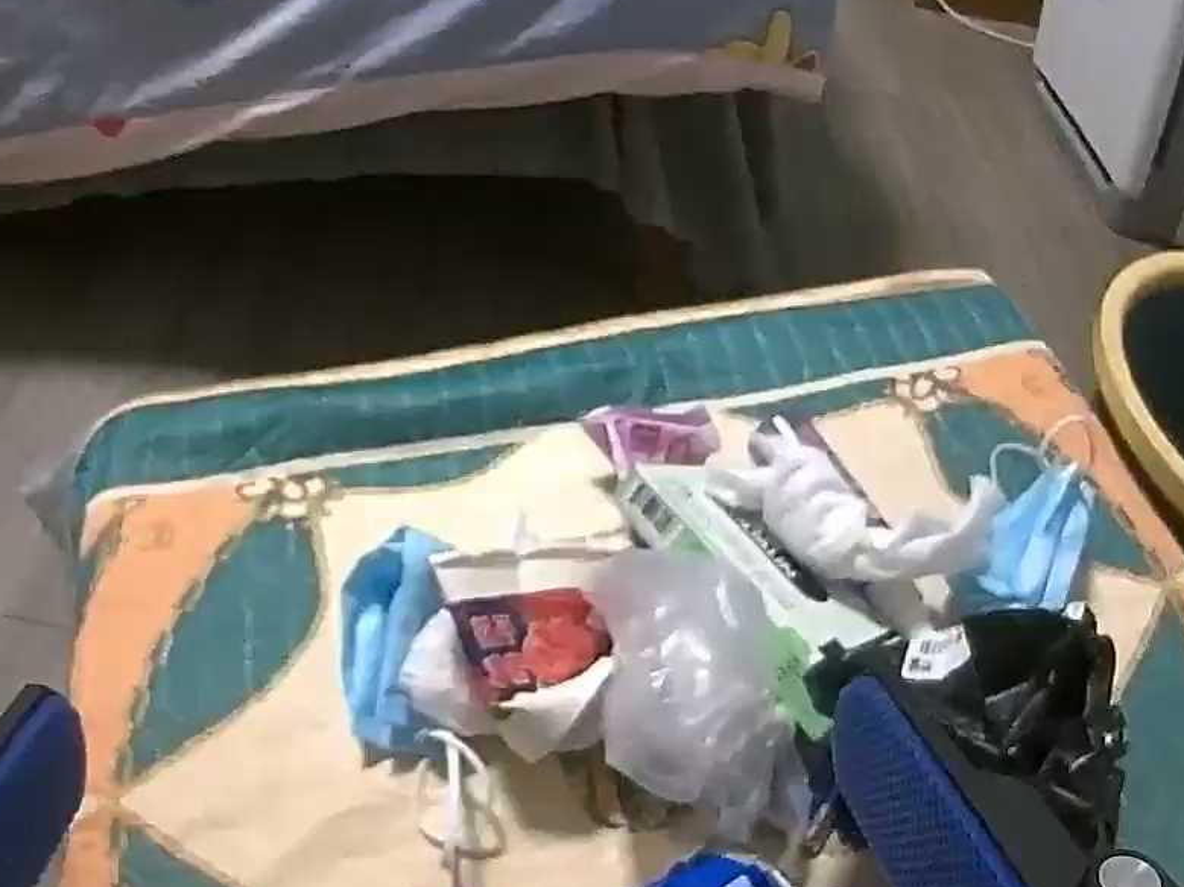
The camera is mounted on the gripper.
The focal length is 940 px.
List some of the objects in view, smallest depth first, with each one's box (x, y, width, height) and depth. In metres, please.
clear plastic bag: [587, 550, 205, 293], 0.271 m
red snack wrapper: [432, 547, 179, 159], 0.334 m
blue face mask: [971, 463, 125, 149], 0.338 m
white crumpled plastic bag: [710, 419, 293, 164], 0.348 m
blue face mask: [339, 527, 108, 232], 0.353 m

